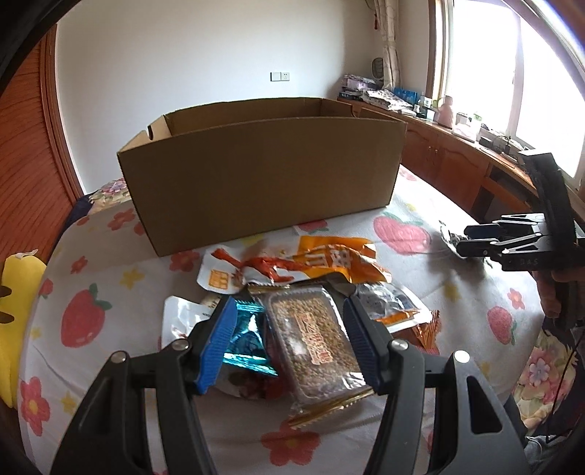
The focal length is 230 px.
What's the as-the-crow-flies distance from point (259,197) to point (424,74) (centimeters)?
198.4 cm.
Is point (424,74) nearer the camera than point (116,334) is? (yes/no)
No.
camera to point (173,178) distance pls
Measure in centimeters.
16.6 cm.
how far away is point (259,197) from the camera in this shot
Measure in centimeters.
21.2 cm.
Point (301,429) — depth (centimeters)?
10.2 cm.
